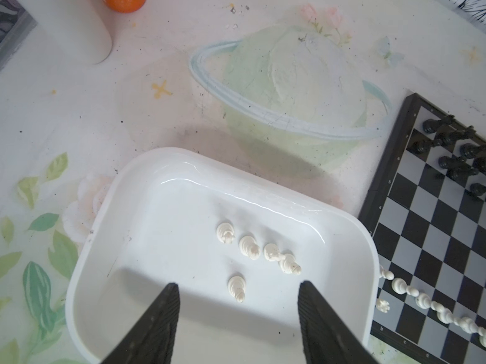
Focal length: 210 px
Q1. The white tray near (156, 255) within 40 cm of the fingers' ends? Reply YES or NO.
A1. YES

